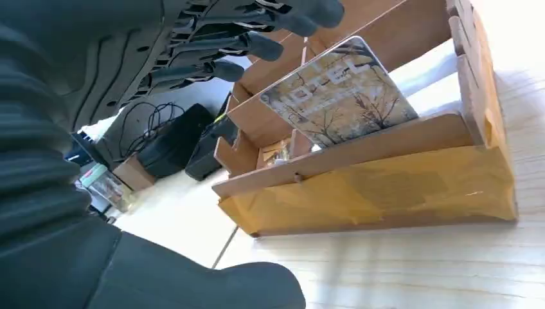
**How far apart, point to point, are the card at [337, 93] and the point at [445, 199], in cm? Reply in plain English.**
Around 7.6 centimetres.

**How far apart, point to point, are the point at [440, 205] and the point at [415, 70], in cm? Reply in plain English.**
Around 7.0 centimetres.

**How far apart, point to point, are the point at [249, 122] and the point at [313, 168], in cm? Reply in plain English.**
Around 10.9 centimetres.

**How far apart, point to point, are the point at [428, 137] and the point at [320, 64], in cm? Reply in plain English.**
Around 5.7 centimetres.

